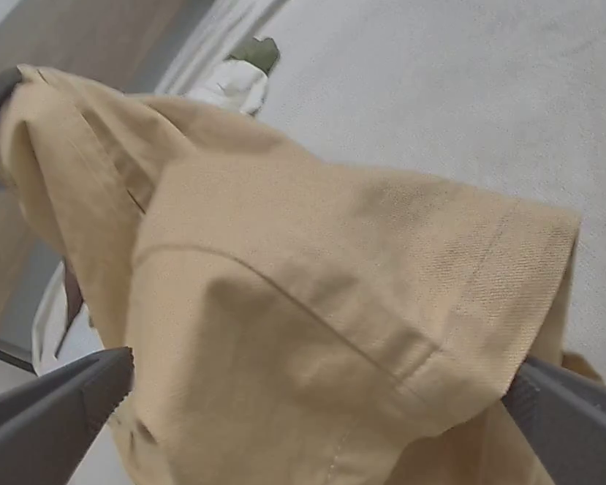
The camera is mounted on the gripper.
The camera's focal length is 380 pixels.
**Camera distance of the point at <104, 156>?**
6.2 in

**If I'm looking through this camera, how far away is the point at <58, 306>?**
27.3 in

**Need depth of the point at <34, 341> from the camera.**
28.6 in

**the depth at the point at <548, 28>?**
7.1 in

**Taking depth into account, what's the distance between the point at <58, 306> and the point at <104, 156>?**
27.3 in

